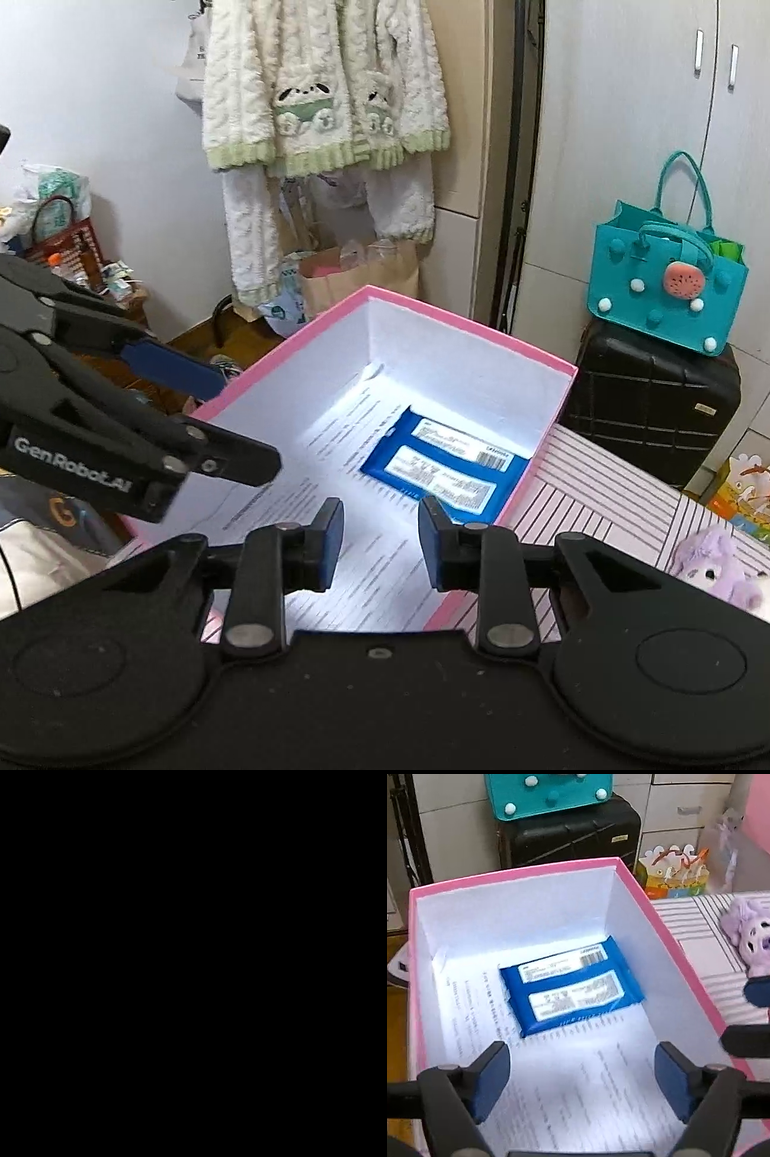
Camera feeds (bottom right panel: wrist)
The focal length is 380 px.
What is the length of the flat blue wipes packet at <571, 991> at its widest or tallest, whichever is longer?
126 millimetres.
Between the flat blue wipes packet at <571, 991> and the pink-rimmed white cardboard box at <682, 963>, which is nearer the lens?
The pink-rimmed white cardboard box.
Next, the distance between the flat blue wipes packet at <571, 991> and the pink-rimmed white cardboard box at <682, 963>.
126 millimetres.
